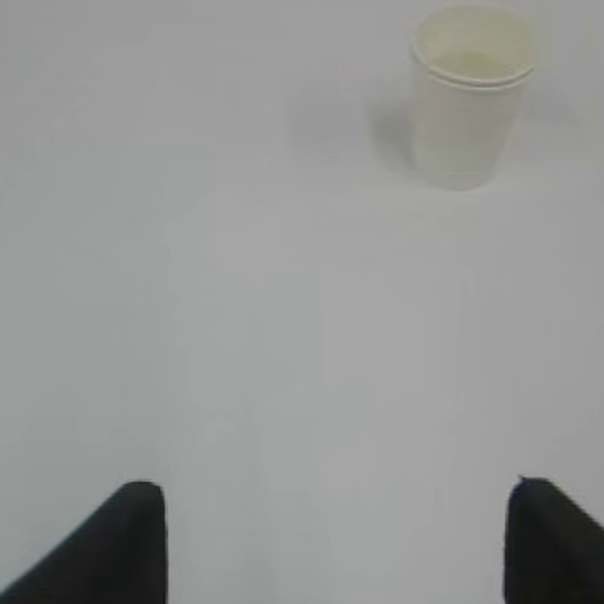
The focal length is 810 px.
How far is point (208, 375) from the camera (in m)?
0.405
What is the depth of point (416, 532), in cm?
35.4
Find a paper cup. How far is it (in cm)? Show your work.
Position in the image: (474, 50)
Edges: (472, 5), (472, 187)
Span in pixels = 187 - 5 = 182 px
Real span ~ 10.1 cm
Depth = focal length * real span / span in pixels = 810 * 10.1 / 182 = 45.0 cm
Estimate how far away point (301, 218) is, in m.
0.473
